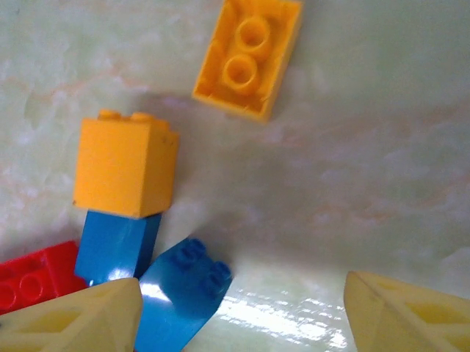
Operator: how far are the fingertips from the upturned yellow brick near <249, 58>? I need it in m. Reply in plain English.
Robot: Straight-line range from the fingertips to the upturned yellow brick near <249, 58>: 0.09 metres.
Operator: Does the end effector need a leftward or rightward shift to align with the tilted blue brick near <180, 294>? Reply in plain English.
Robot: Measured against the claw, the tilted blue brick near <180, 294> lies left.
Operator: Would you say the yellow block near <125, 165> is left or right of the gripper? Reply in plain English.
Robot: To bring the tool in line with the yellow block near <125, 165>, nudge it left.
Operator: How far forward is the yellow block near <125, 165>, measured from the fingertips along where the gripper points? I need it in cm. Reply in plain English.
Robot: Ignoring sideways offset, the yellow block near <125, 165> is ahead of the fingertips along the tool axis by 4 centimetres.
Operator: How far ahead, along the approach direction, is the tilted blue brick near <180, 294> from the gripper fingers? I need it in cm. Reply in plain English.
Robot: The tilted blue brick near <180, 294> lies ahead of the gripper tips, along the gripper axis, by 2 centimetres.
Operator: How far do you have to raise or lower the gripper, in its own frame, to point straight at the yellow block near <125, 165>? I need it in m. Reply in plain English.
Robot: The up/down move of the end effector in its own frame that lines it up with the yellow block near <125, 165> is 0.03 metres up.
